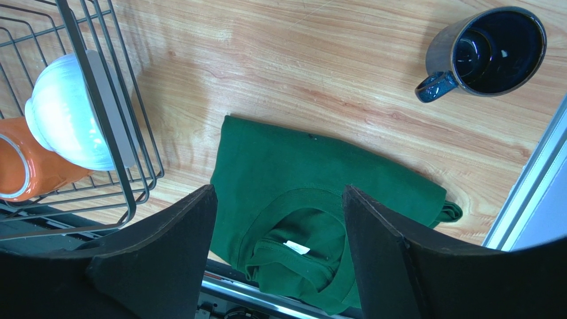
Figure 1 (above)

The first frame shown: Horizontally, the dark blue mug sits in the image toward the right.
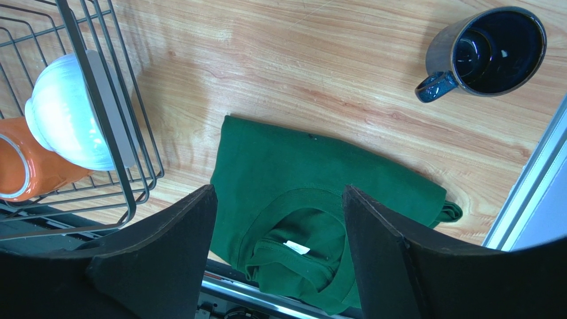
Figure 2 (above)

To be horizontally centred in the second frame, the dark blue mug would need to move left.
